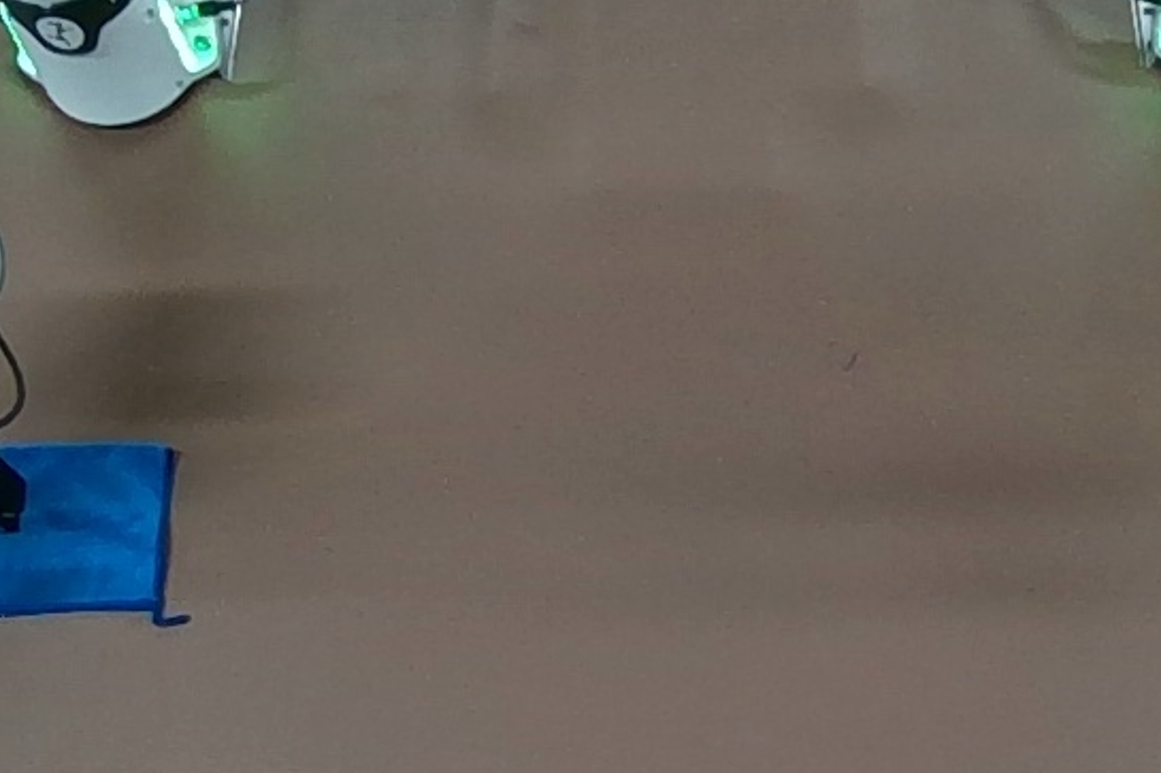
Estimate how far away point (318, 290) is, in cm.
124.1
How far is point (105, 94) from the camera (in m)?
1.264
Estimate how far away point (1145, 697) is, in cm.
108.9
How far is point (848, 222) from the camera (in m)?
1.249
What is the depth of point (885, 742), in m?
1.082
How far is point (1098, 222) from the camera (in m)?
1.248
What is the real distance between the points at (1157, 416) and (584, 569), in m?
0.500
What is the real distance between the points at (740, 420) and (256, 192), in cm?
49.9
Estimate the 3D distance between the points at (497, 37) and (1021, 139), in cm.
50.4
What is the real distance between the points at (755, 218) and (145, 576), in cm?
60.8
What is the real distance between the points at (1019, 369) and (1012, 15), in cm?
38.1
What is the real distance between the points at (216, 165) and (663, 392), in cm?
48.2
